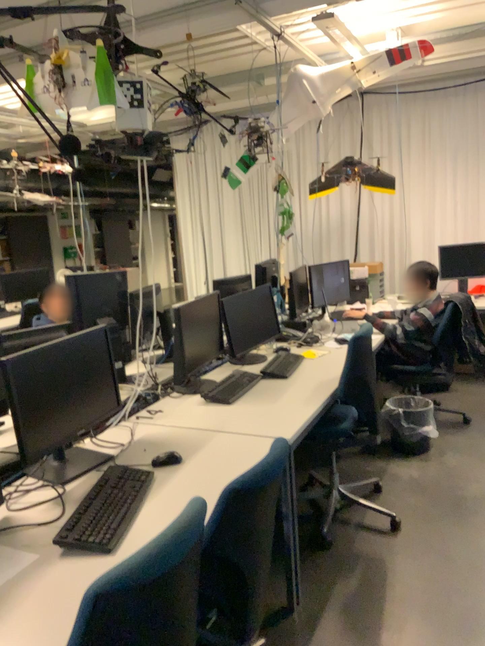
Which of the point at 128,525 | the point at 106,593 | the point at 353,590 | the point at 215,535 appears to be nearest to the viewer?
the point at 106,593

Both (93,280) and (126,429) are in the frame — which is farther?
(93,280)

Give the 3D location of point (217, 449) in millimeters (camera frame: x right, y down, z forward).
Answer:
(-93, 514, 2080)

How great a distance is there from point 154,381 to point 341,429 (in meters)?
1.03

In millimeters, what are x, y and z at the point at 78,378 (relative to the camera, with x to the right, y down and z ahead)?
(-612, 235, 2025)

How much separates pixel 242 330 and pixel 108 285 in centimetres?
84

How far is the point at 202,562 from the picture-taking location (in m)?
1.49

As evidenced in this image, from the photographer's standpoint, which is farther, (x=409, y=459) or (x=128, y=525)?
(x=409, y=459)

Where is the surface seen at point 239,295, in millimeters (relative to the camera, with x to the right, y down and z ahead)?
(-9, -127, 3314)

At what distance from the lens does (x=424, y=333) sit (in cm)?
387

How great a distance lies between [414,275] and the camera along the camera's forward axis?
13.3 feet

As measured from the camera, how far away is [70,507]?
1673mm

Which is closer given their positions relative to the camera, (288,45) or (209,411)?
(209,411)

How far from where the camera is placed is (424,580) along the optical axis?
2.33 metres

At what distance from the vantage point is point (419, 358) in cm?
392

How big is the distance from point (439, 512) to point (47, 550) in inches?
84.7

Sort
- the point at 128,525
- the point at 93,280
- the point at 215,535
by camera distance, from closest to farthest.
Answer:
the point at 215,535 → the point at 128,525 → the point at 93,280

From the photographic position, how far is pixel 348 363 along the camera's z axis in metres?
2.65

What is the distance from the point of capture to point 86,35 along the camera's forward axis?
6.43ft

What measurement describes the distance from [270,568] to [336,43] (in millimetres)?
3439

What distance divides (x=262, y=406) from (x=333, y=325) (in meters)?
1.65

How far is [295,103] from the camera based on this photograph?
4109 mm

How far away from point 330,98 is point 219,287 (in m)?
1.95
